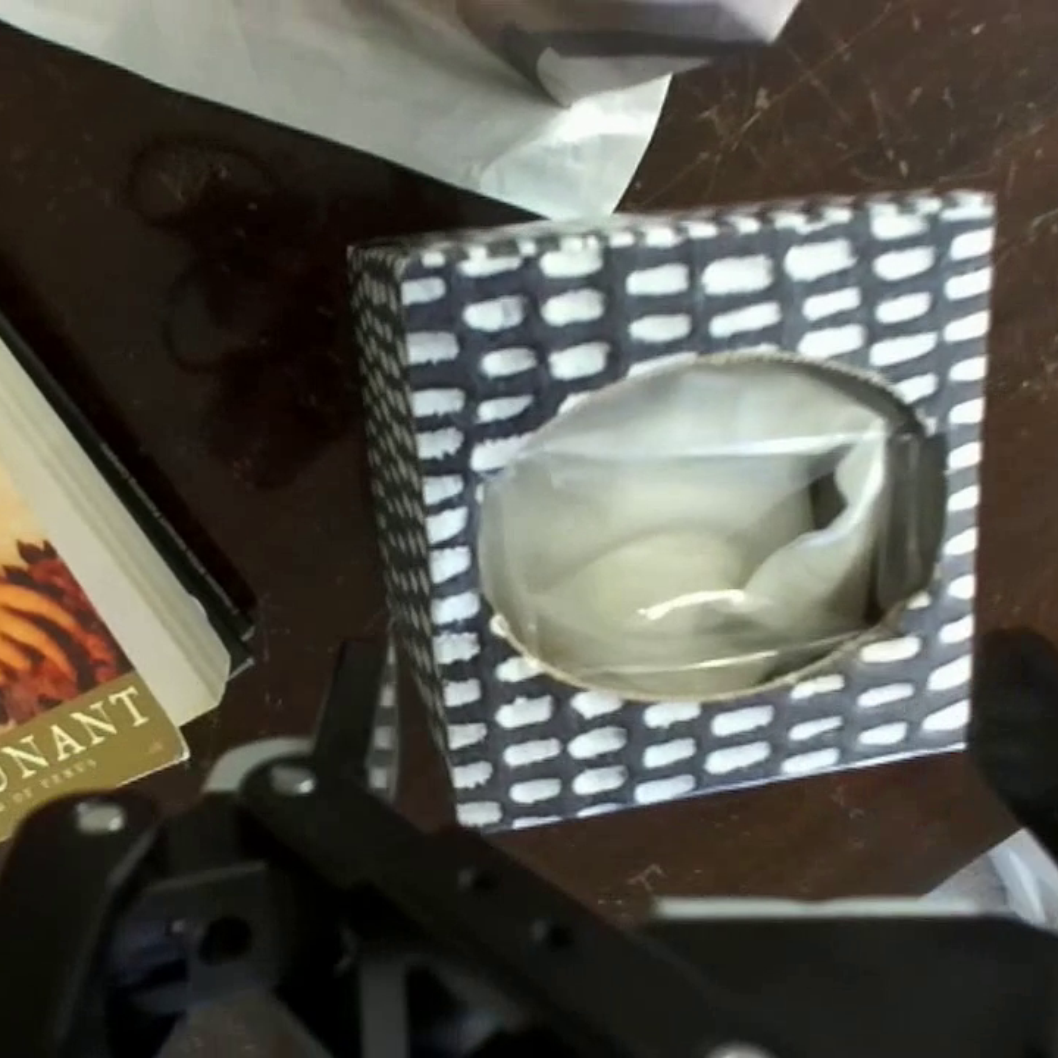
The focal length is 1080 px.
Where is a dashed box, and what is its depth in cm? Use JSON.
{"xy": [510, 318], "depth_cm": 18.7}
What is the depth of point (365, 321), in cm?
26.8
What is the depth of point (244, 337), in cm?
31.0
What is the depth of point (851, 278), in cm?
19.4
